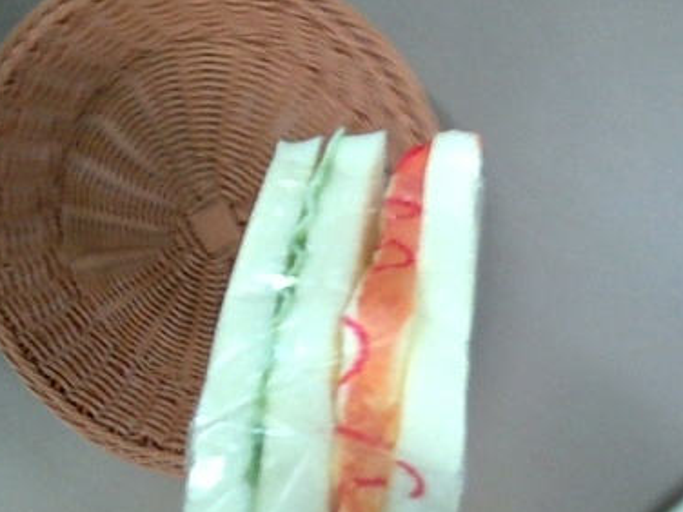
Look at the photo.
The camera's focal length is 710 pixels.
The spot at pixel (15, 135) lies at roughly 43.0 cm from the camera.
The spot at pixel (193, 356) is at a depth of 45.3 cm.
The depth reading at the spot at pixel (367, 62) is 36.6 cm.
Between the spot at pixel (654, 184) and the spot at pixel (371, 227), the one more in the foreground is the spot at pixel (371, 227).
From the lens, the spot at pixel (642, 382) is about 40.5 cm away.
